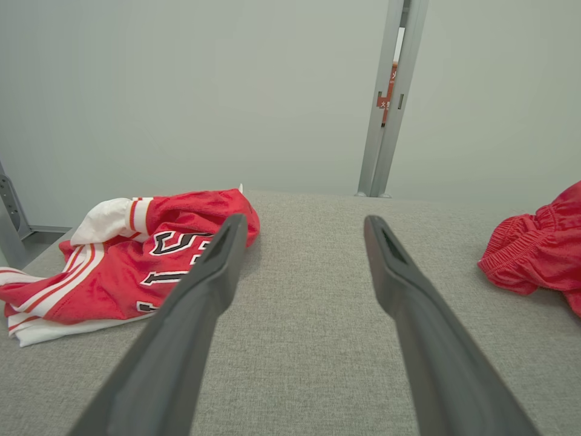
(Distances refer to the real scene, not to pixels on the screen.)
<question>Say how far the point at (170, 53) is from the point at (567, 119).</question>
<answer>96.3 centimetres</answer>
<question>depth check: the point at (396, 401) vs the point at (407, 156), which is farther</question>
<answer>the point at (407, 156)</answer>
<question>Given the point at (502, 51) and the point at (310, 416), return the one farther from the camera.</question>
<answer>the point at (502, 51)</answer>
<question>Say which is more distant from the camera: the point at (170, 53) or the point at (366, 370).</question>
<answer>the point at (170, 53)</answer>
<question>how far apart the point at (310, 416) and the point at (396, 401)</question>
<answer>6.1 centimetres</answer>
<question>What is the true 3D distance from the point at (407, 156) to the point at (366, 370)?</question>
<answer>64.3 centimetres</answer>
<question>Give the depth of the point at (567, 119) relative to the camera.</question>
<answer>69.0 centimetres</answer>
